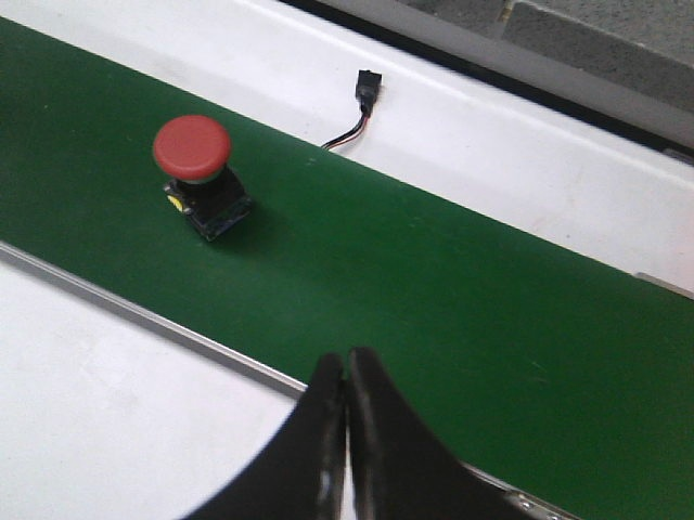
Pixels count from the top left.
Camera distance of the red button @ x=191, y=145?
The depth is 26.2 centimetres.
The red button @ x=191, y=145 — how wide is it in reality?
Approximately 3.6 centimetres.
